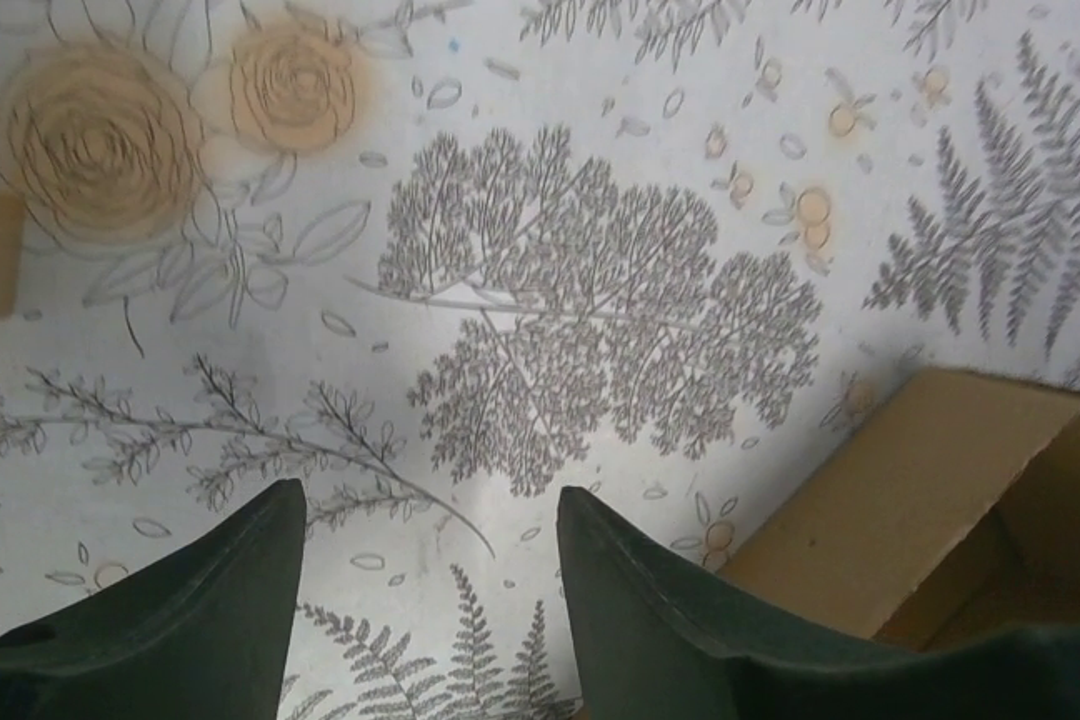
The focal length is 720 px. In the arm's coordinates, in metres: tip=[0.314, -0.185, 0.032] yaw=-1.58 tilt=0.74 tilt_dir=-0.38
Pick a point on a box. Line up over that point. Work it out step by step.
Box: at (945, 484)
Where the gripper would land: (400, 463)
Gap right in the picture ≈ 0.137 m
Gap up in the picture ≈ -0.008 m
Picture right, in the arm's axes = (cos(yaw), sin(yaw)) = (cos(-1.58), sin(-1.58)) = (-0.009, -1.000)
Picture up, in the arm's axes = (-sin(yaw), cos(yaw)) = (1.000, -0.009)
Move = gap right × picture right + gap up × picture up = 0.137 × (-0.009, -1.000) + (-0.008) × (1.000, -0.009) = (-0.009, -0.137) m
Target = tip + move = (0.314, -0.185) + (-0.009, -0.137) = (0.305, -0.322) m
Distance to move = √((-0.009)² + (-0.137)²) = 0.137 m
Lined up already (within 0.02 m)? 0.137 ≥ 0.02, so no
